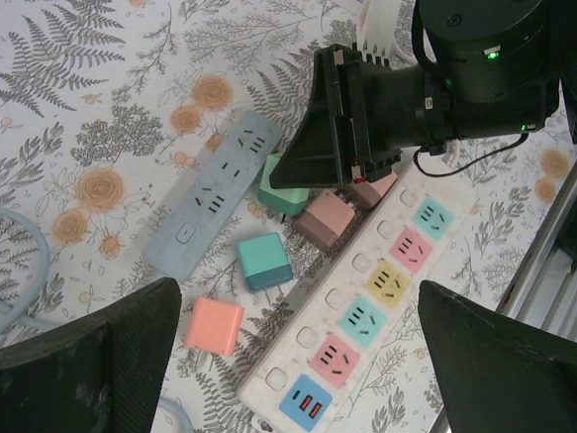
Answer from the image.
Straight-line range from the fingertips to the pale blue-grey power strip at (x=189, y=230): 207 millimetres.
